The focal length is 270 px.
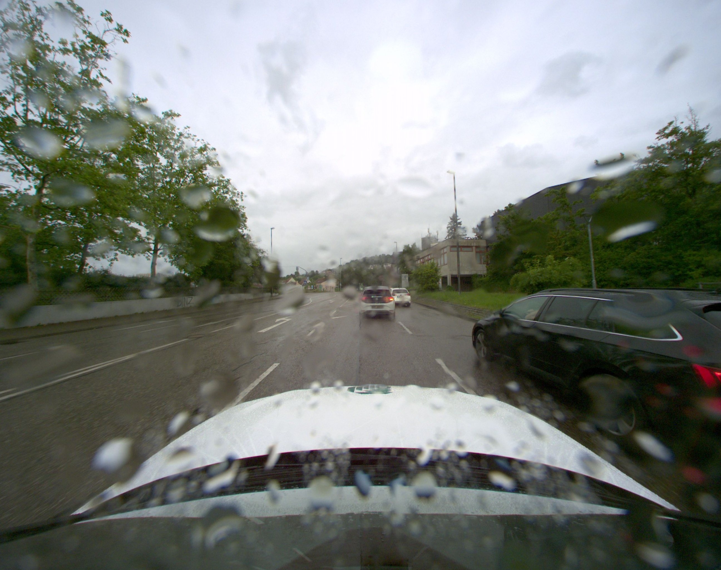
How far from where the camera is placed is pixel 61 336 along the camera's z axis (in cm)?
1023

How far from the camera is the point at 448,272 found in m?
37.5

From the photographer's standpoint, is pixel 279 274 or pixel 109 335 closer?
pixel 109 335

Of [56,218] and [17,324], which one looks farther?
[56,218]

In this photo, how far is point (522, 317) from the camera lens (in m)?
4.44

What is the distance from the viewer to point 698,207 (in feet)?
44.7

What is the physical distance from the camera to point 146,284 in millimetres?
23170

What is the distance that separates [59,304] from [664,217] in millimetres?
34875

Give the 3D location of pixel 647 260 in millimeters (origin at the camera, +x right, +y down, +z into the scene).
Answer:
(14750, -1186, 14130)

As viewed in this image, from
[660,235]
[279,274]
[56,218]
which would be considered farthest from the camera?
[279,274]

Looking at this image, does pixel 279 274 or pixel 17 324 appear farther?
pixel 279 274

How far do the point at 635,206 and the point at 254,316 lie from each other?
911 inches

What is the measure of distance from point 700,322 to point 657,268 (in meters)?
17.8

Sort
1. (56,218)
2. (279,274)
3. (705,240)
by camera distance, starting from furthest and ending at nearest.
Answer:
(279,274) → (56,218) → (705,240)

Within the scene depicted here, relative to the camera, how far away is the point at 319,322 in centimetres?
1139

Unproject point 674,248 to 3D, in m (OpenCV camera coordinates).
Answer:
(18.77, -2.11, 16.39)

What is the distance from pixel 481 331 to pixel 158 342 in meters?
8.89

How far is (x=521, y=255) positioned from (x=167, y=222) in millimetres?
26331

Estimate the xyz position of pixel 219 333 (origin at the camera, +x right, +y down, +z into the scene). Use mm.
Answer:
(-5047, 1695, 9349)

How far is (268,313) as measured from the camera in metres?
16.0

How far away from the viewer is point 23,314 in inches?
449

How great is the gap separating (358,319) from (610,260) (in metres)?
16.4

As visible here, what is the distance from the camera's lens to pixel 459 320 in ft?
38.0
